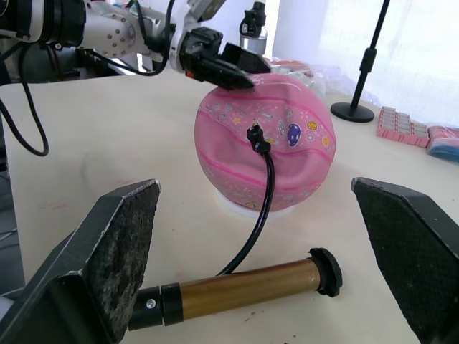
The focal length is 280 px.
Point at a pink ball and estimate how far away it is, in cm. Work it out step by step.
Pixel: (294, 120)
Edge pixels: (201, 165), (330, 120)
Size in the image = sqrt((330 - 201)^2 + (165 - 120)^2) = 137 px
Real size ≈ 15.5 cm
Distance = focal length * real size / size in the image = 280 * 15.5 / 137 = 31.7 cm
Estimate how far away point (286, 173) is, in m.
0.30
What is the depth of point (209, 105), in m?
0.36
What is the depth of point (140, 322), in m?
0.22
